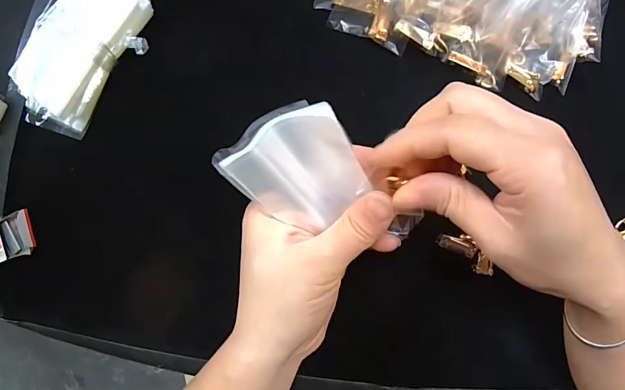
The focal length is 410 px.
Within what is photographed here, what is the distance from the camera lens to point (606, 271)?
148 mm

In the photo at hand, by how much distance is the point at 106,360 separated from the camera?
93.2 centimetres

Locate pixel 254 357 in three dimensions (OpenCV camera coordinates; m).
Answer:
(-0.033, 0.087, 0.207)

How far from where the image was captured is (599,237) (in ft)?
0.465

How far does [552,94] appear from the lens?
293 millimetres

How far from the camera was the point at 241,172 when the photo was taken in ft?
0.612

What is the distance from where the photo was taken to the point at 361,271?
27.8cm

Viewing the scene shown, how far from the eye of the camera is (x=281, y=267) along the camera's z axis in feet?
0.669

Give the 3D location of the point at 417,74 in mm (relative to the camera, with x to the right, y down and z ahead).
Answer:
(76, -91, 286)

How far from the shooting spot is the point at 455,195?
0.177 metres

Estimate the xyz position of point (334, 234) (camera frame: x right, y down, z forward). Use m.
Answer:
(0.011, 0.020, 0.206)

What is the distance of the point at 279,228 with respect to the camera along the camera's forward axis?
0.214 meters
